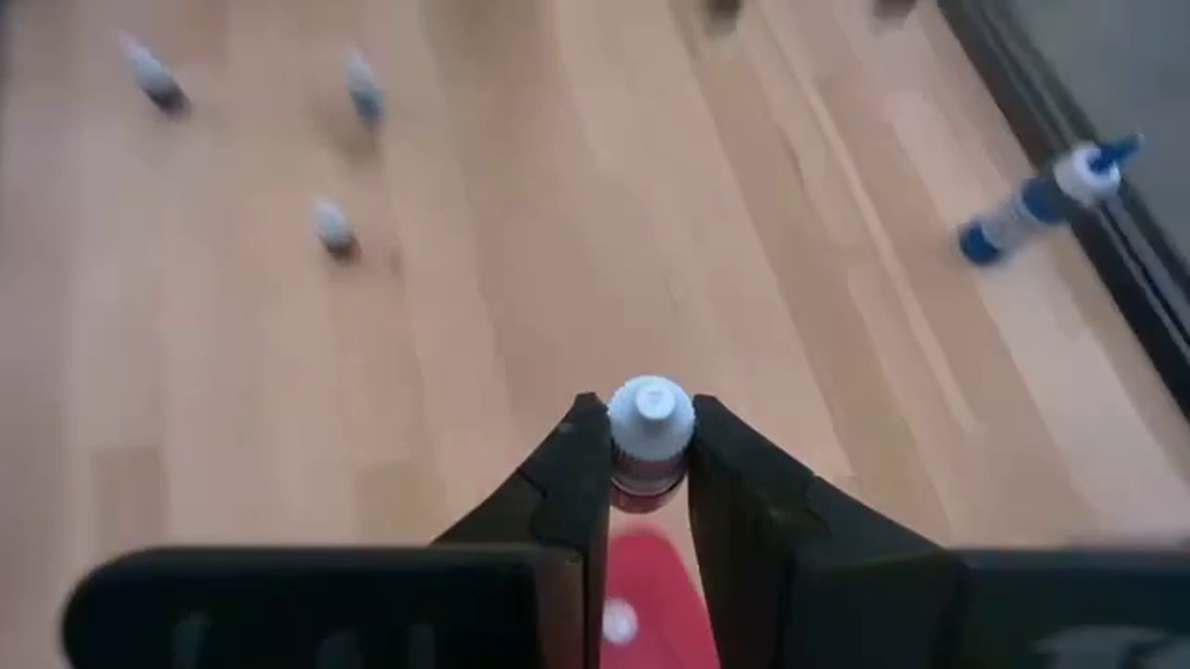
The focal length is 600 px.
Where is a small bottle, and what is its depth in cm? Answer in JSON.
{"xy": [1075, 184], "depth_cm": 34.4}
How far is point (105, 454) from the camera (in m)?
0.323
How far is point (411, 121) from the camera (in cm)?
41.9
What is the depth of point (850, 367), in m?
0.385
